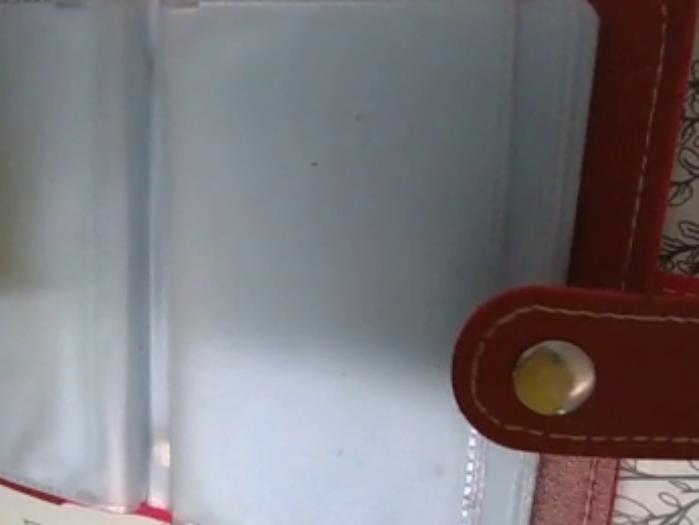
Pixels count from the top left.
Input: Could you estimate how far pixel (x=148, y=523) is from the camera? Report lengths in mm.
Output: 158 millimeters
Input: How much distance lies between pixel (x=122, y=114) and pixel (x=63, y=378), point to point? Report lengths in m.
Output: 0.051 meters
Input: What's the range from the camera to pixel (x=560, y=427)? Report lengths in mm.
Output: 102 millimeters
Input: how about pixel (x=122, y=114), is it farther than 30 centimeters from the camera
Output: no
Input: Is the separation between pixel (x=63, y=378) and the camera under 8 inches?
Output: yes
